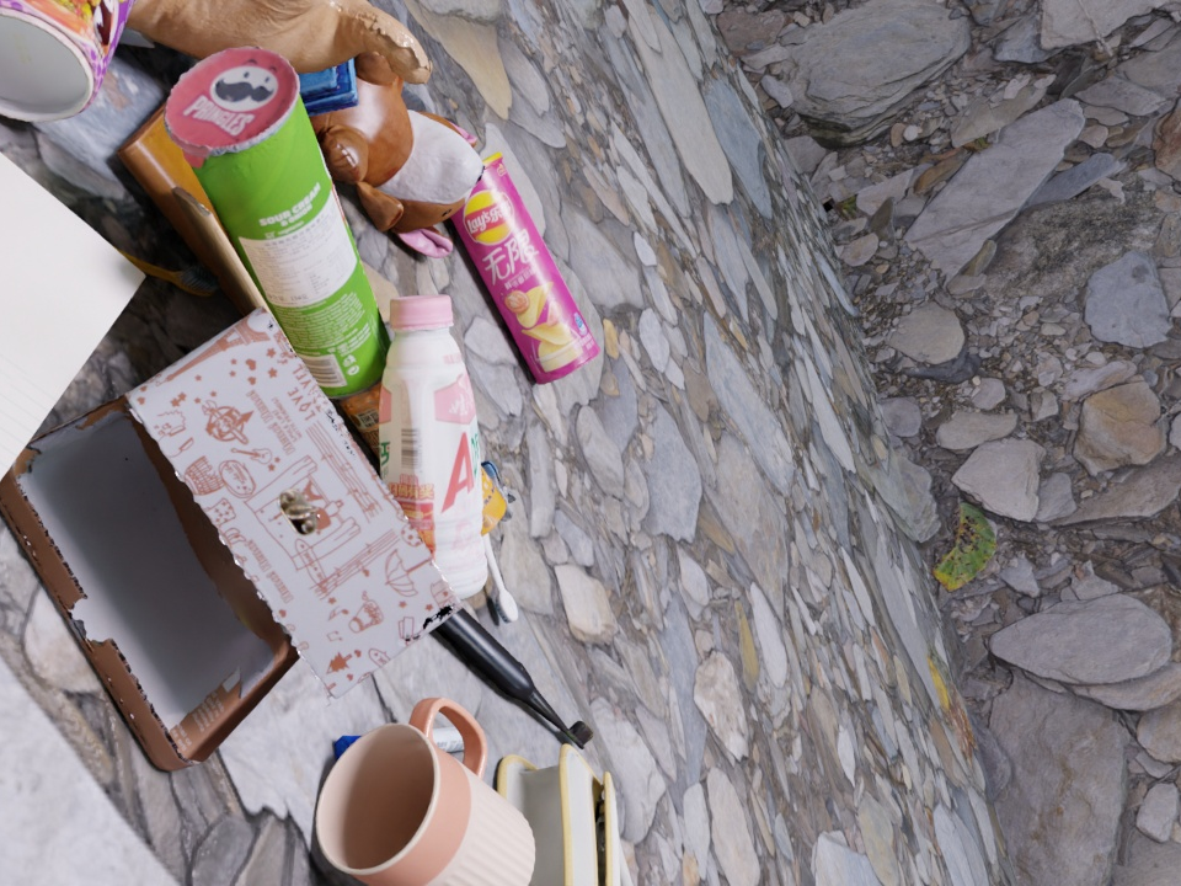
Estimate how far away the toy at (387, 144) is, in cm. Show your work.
Edge pixels: (311, 118), (451, 248)
Real size across the view ≈ 15.1 cm
Size in the image = √((451 - 311)² + (248 - 118)²) = 191 px
Focal length ≈ 1130 px
Distance = focal length · real size / size in the image = 1130 · 15.1 / 191 = 89.3 cm
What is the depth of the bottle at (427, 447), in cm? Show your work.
Edge pixels: (436, 295), (461, 600)
Real size across the view ≈ 20.1 cm
Size in the image = √((461 - 436)² + (600 - 295)²) = 306 px
Distance = focal length · real size / size in the image = 1130 · 20.1 / 306 = 74.2 cm
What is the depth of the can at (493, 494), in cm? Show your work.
Edge pixels: (347, 397), (504, 517)
Real size across the view ≈ 14.1 cm
Size in the image = √((504 - 347)² + (517 - 397)²) = 198 px
Distance = focal length · real size / size in the image = 1130 · 14.1 / 198 = 80.5 cm
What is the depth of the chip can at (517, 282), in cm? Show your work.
Edge pixels: (483, 161), (587, 363)
Real size across the view ≈ 21.3 cm
Size in the image = √((587 - 483)² + (363 - 161)²) = 227 px
Distance = focal length · real size / size in the image = 1130 · 21.3 / 227 = 106.0 cm
